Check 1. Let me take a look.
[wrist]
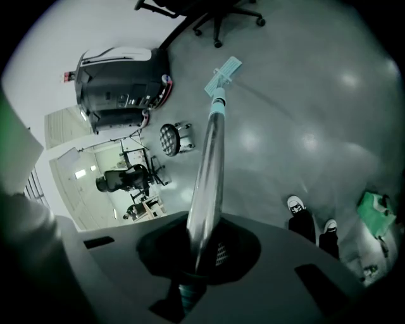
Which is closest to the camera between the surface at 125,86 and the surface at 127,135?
The surface at 125,86, it seems.

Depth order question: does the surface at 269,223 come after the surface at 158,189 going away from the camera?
no

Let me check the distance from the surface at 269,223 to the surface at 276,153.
Approximately 659 mm.

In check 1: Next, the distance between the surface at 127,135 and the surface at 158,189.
Best guess: 1595 mm.

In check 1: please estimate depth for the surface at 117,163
The depth is 5056 mm.

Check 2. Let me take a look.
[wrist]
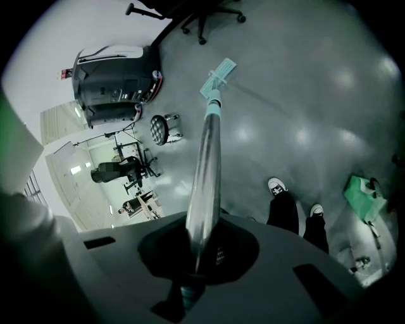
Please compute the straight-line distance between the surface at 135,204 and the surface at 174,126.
Somewhere around 3479 mm.

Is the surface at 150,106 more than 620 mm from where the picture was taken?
yes

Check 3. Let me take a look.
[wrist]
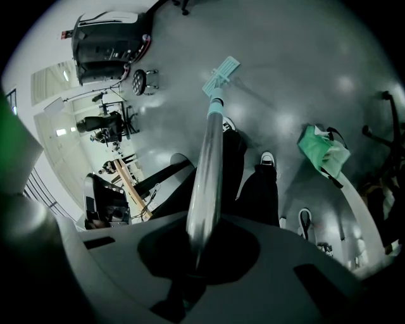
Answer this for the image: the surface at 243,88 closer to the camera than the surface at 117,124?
yes

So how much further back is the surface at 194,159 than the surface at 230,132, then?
by 494 mm

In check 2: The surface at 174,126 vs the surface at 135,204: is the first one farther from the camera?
no

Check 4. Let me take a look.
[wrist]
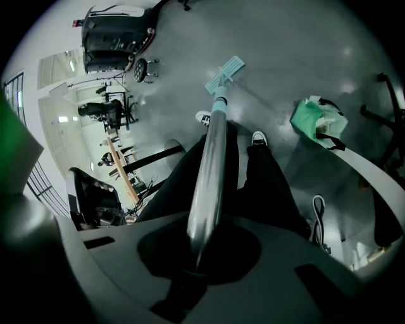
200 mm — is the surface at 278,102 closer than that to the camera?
no

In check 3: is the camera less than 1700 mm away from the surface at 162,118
yes

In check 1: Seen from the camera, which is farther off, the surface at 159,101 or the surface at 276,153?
The surface at 159,101 is deeper.

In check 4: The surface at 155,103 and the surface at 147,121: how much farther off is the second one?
Roughly 329 mm farther from the camera.

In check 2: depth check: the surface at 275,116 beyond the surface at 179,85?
no

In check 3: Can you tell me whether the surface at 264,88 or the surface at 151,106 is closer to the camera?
I'd say the surface at 264,88.

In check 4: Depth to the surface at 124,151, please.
Looks like 3357 mm.

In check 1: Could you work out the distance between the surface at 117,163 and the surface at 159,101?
They're about 6431 mm apart.

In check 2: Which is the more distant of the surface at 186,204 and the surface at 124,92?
The surface at 186,204, it's more distant.

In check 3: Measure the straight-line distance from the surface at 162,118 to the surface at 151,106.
Roughly 340 mm.

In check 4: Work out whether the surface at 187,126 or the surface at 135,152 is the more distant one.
That would be the surface at 135,152.

